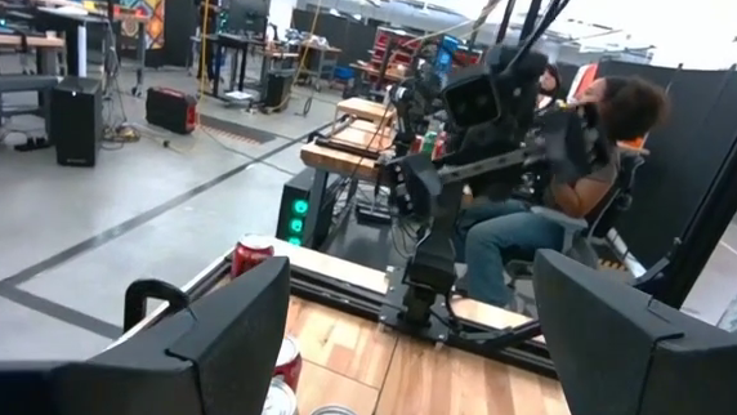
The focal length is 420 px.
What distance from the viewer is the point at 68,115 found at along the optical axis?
3.051 metres

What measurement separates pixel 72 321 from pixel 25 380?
7.054 ft

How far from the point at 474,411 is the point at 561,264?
0.615 m

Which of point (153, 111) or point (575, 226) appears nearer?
point (575, 226)

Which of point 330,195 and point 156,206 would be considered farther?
point 156,206

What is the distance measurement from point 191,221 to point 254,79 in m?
3.607

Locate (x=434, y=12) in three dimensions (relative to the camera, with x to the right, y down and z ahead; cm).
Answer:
(80.7, -238.7, 507.1)

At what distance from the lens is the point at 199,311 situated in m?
0.074

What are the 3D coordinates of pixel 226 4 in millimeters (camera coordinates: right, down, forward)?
(-1782, -2536, 5130)

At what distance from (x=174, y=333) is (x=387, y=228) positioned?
2.819 m

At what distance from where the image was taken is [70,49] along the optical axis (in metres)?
3.418

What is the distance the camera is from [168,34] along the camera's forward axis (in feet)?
17.620

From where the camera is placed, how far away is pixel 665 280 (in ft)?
2.114

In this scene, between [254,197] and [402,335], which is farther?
[254,197]

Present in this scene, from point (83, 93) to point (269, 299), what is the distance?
370.2cm

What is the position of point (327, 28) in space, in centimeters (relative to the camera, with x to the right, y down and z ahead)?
(-53.7, -234.5, 543.9)

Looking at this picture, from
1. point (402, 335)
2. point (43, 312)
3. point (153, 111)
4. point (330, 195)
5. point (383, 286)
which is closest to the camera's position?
point (402, 335)

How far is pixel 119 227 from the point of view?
250.6 cm

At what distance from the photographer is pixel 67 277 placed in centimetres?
198.5

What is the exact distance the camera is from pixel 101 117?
10.806 ft

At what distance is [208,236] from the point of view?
263.6 centimetres

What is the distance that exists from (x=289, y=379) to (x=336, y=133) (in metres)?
1.841

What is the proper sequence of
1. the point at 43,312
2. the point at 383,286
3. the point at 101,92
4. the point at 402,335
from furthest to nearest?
the point at 101,92 > the point at 43,312 > the point at 383,286 > the point at 402,335
